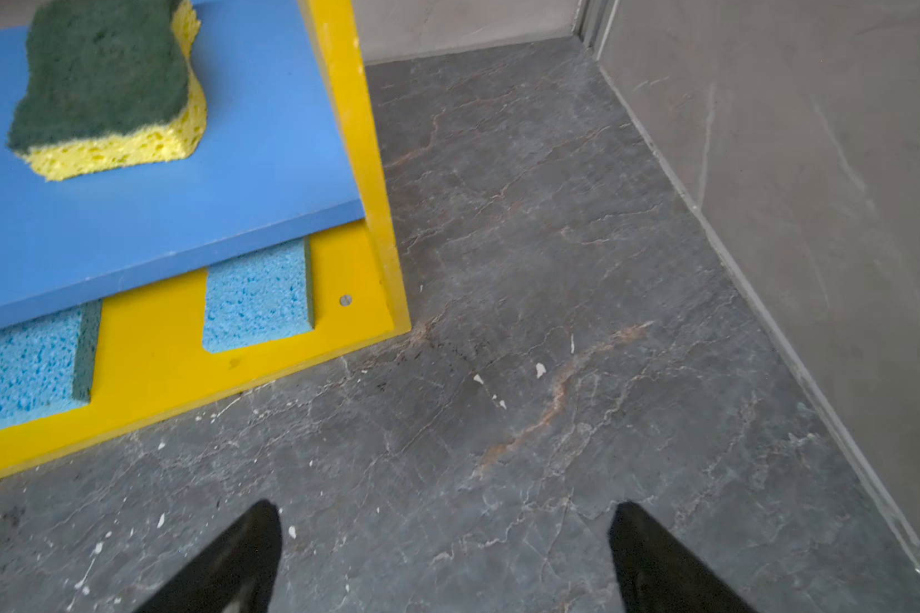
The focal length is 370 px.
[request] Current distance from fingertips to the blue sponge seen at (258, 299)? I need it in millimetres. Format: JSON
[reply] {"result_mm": 238}
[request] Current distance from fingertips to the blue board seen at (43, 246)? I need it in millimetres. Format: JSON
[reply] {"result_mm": 195}
